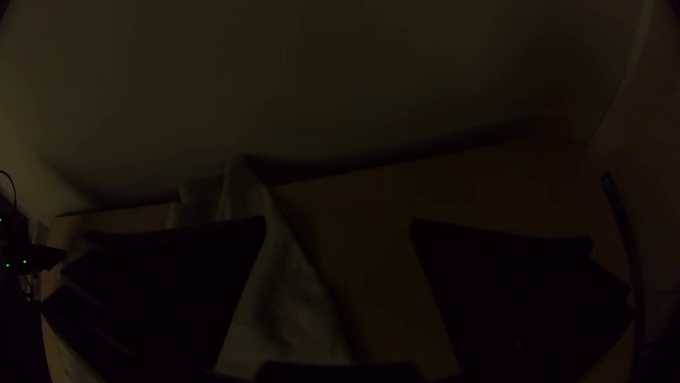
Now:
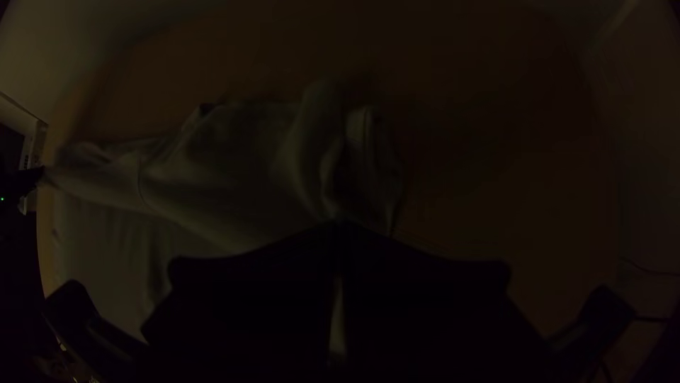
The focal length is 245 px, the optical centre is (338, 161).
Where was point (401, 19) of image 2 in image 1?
[393, 244]
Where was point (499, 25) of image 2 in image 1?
[518, 200]
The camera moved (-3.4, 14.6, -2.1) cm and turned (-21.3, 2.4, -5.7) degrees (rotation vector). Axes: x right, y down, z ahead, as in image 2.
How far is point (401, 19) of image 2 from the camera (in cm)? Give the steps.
Same point in image 1: (393, 244)
Lens distortion: too large to triangulate
Depth by eye: about 21.6 cm
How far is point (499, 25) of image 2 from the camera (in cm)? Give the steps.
Same point in image 1: (518, 200)
Lens distortion: too large to triangulate
Depth by eye: about 20.9 cm
